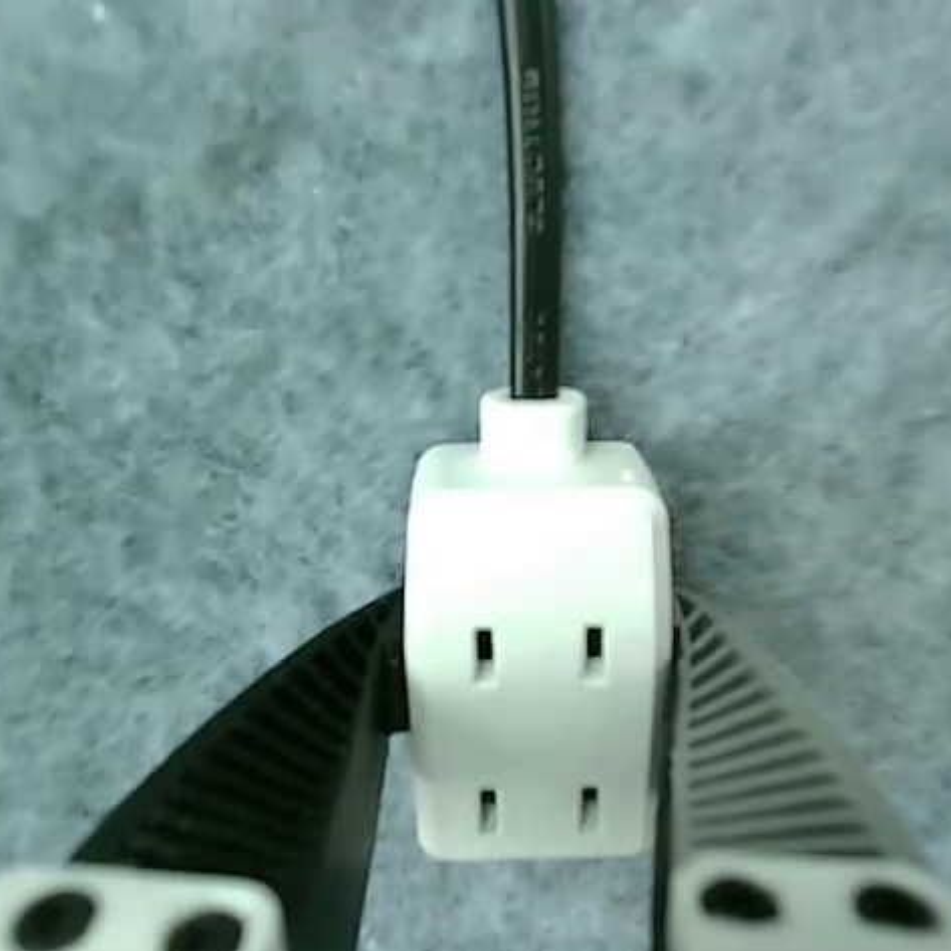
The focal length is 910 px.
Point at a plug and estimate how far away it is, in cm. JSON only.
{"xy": [537, 527], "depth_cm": 11.0}
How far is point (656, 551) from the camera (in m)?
0.11
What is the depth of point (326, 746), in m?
0.10
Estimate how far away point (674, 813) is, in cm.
8.5
